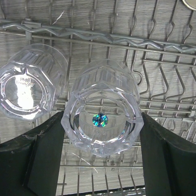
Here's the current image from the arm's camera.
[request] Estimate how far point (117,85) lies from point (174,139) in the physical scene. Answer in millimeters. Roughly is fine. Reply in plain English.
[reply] From point (174,139) to point (117,85) it is 62 mm.
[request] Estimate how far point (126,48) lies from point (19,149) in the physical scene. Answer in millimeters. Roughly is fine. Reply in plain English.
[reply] From point (19,149) to point (126,48) it is 214 mm.
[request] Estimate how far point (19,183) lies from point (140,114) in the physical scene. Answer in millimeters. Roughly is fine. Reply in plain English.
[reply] From point (140,114) to point (19,183) it is 96 mm.
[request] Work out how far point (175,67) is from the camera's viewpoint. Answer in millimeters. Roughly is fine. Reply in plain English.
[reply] From the viewpoint of this photo, point (175,67) is 264 mm away.
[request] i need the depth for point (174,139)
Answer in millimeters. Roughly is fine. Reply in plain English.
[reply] Point (174,139) lies at roughly 84 mm from the camera.
